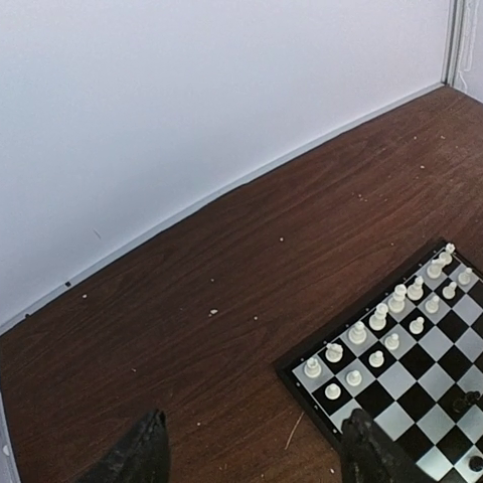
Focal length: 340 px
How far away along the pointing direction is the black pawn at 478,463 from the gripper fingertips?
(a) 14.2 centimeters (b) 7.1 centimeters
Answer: b
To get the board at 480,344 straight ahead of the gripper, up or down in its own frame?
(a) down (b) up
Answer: a
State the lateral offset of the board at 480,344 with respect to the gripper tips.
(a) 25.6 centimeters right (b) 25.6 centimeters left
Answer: a
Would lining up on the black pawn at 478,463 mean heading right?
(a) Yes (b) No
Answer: a
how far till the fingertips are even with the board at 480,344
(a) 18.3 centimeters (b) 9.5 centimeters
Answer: a
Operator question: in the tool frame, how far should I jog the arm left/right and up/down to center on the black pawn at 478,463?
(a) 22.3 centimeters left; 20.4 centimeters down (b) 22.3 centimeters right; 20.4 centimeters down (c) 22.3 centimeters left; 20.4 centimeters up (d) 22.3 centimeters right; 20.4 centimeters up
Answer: b
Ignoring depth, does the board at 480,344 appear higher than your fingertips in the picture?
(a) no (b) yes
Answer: b
